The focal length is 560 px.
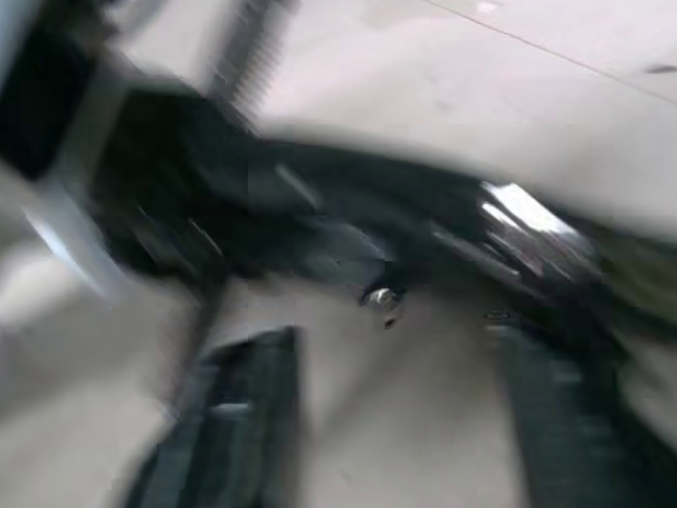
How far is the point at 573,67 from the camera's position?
0.267 m

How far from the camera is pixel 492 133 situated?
25.5cm

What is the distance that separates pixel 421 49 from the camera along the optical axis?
12.45 inches

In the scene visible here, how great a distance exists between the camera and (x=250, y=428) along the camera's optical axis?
0.065m

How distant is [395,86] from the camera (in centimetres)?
30.1

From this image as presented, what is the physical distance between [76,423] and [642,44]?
0.296 metres

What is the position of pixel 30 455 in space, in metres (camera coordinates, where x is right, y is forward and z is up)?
(-0.122, 0.215, -0.080)

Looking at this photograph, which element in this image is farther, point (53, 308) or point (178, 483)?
point (53, 308)

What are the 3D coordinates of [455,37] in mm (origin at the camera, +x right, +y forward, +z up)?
(64, 314, 118)

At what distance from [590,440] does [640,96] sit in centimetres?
22.1

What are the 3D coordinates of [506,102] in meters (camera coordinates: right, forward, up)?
(0.078, 0.266, 0.070)

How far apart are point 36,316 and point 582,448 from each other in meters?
0.263

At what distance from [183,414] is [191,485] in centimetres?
1.1

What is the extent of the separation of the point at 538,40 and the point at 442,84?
53mm

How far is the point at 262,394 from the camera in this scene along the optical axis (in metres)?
0.071

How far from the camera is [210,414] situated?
0.221 feet

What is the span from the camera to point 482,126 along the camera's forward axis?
0.852ft

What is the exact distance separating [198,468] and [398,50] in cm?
30.0

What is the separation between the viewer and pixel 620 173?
0.713ft

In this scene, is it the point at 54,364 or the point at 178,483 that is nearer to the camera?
the point at 178,483
